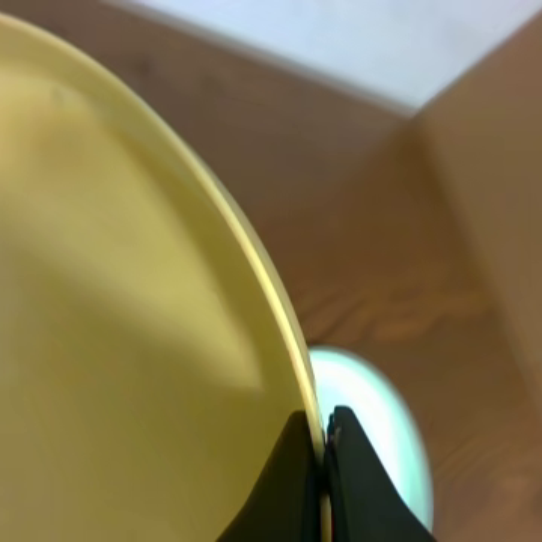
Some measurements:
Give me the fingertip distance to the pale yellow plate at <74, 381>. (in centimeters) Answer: 6
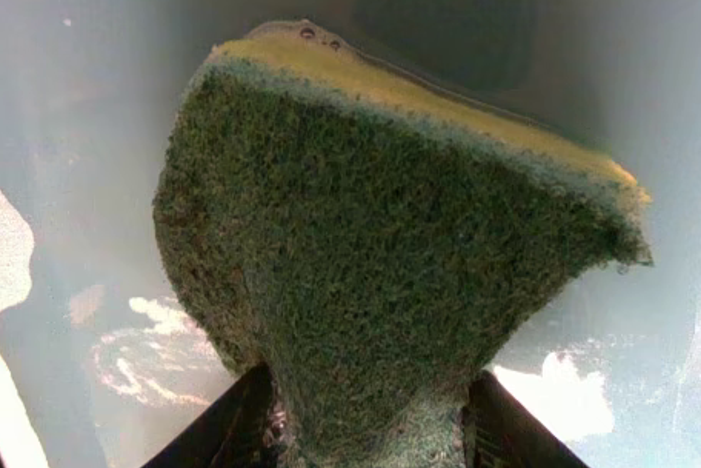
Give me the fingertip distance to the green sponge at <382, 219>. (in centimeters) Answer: 4
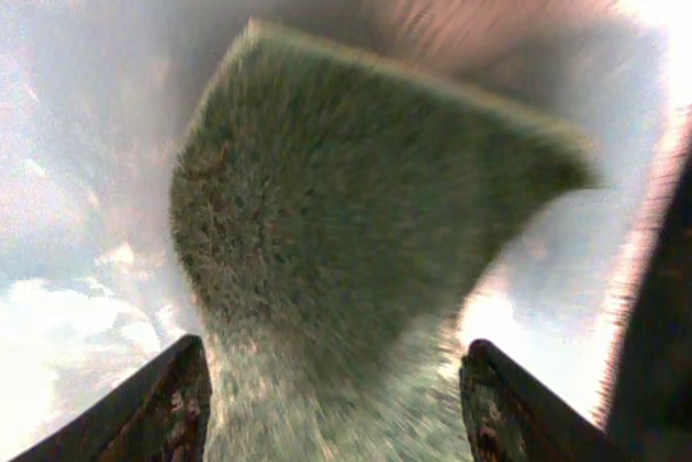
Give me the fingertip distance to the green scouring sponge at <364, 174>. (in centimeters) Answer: 4
